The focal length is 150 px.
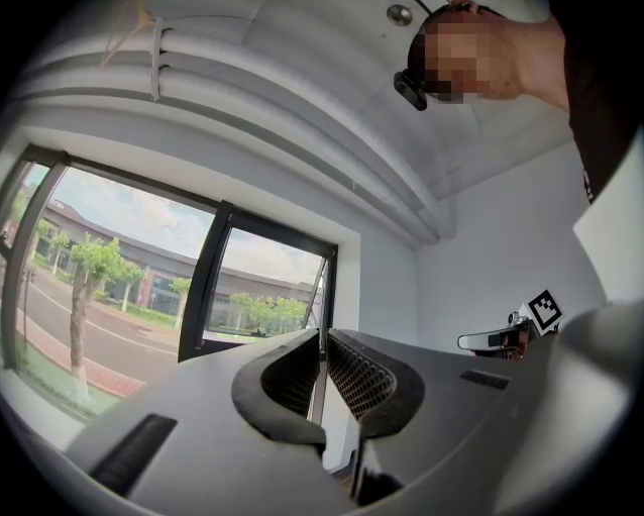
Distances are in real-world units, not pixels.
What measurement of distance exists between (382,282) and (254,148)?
4.004ft

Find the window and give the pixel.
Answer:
(266, 292)

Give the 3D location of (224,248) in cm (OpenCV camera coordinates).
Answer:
(-58.8, -5.4, 82.5)

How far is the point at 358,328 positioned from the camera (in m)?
0.860

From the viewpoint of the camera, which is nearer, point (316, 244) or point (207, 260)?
point (207, 260)

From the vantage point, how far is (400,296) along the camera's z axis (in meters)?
1.212

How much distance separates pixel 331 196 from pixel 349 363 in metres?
1.050

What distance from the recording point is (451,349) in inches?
39.48

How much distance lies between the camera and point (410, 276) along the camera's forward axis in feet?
4.635

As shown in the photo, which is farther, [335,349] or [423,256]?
[423,256]

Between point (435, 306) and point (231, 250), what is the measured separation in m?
1.835

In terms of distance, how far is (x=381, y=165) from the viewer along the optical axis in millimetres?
806

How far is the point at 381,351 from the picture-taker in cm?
7.0

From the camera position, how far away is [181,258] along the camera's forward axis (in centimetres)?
68.6

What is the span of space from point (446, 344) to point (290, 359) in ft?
5.573

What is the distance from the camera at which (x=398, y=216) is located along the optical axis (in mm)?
1179

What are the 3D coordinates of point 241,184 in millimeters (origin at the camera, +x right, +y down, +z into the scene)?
(-418, -385, 693)
